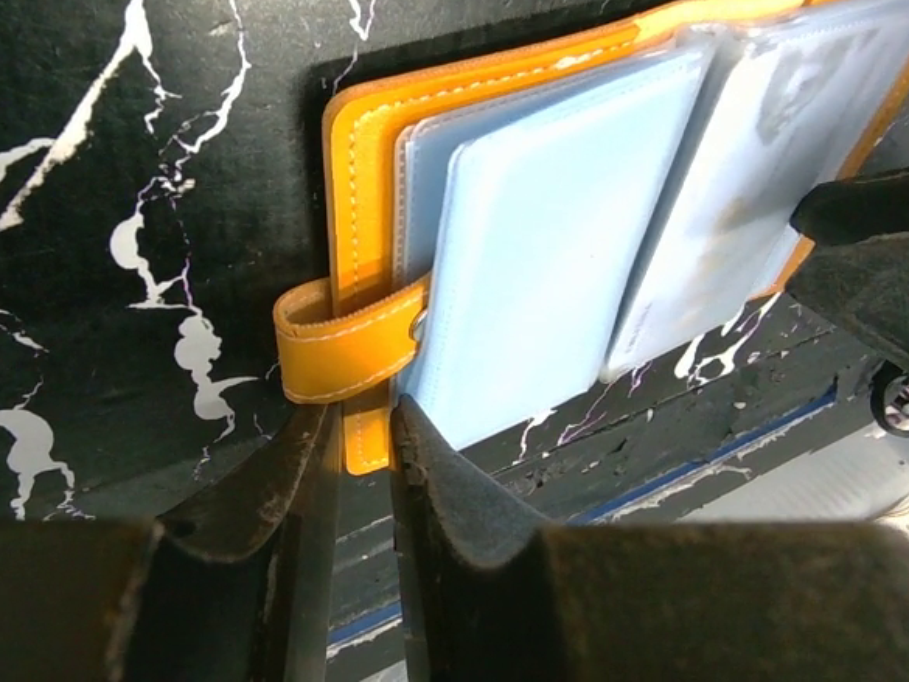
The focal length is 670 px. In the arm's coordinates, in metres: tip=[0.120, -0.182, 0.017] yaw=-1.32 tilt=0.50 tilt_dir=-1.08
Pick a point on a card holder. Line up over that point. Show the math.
Card holder: pixel (547, 185)
Where the gripper would land: (362, 395)
Error right in the image ≈ 0.033 m
Error up in the image ≈ 0.049 m
Image right, in the arm's axes = (cos(yaw), sin(yaw)) = (cos(-1.32), sin(-1.32)) = (0.248, -0.969)
Image up, in the arm's axes = (-sin(yaw), cos(yaw)) = (0.969, 0.248)
Move = error right × image right + error up × image up = 0.033 × (0.248, -0.969) + 0.049 × (0.969, 0.248) = (0.056, -0.020) m
Target = tip + move = (0.120, -0.182) + (0.056, -0.020) = (0.176, -0.202) m
Distance to move = √(0.056² + (-0.020)²) = 0.059 m
Lined up already (within 0.02 m)? 0.059 ≥ 0.02, so no
